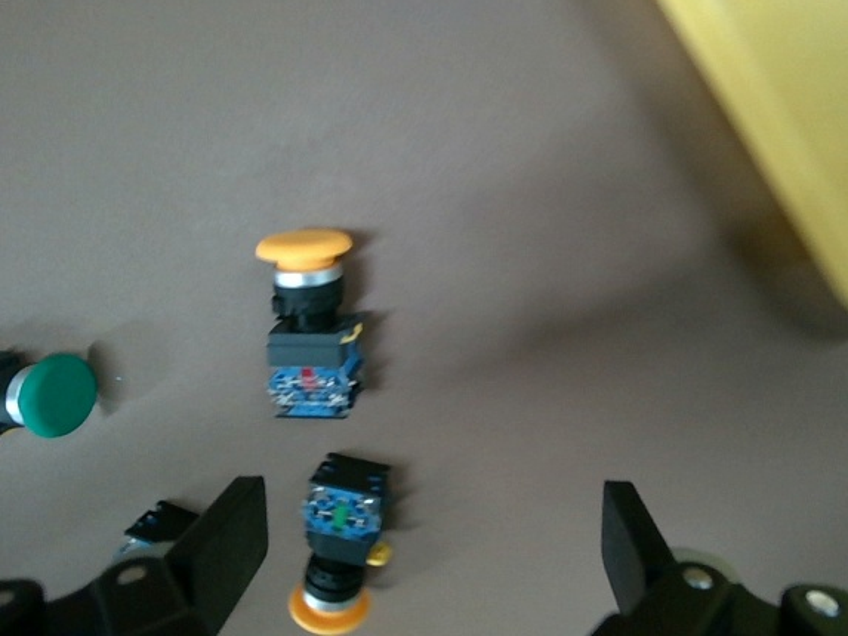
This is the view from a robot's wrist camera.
Prompt: How far the fingers are from the yellow tray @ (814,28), in m? No need to be exact. Answer in a sentence.
Response: The Euclidean distance from the gripper fingertips to the yellow tray is 0.23 metres.

